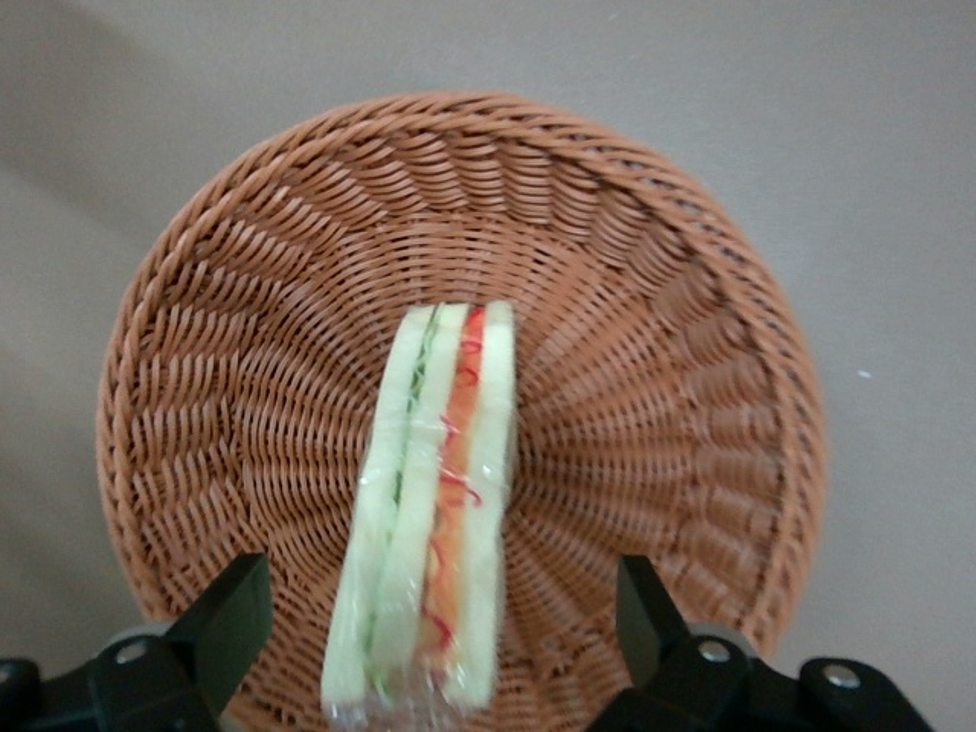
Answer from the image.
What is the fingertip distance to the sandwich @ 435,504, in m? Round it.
The sandwich @ 435,504 lies roughly 0.03 metres from the fingertips.
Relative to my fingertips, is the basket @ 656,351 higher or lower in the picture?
In the picture, the basket @ 656,351 appears higher than the fingertips.
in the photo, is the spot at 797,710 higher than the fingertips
No.
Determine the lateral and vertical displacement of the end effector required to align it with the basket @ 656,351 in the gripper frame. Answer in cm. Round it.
The in-plane displacement from the gripper axis to the basket @ 656,351 amounts to 8 centimetres right and 5 centimetres up.
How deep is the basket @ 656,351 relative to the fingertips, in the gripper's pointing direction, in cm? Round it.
The approach-axis offset between the TCP and the basket @ 656,351 is 10 centimetres.
